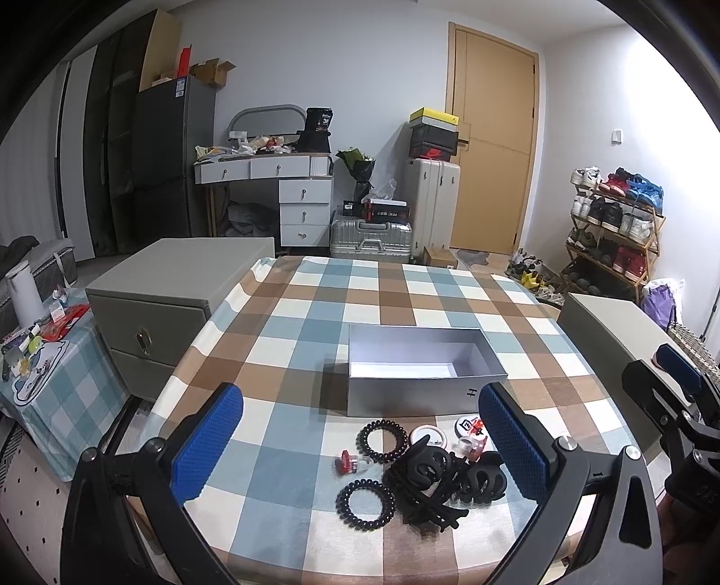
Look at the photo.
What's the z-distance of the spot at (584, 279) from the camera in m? About 1.31 m
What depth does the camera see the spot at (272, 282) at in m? About 0.58 m
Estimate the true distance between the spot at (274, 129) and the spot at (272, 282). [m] About 1.79 m
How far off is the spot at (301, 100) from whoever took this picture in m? About 1.66 m
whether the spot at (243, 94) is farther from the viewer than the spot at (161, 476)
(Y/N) Y
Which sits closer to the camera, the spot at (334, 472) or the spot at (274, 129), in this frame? The spot at (334, 472)
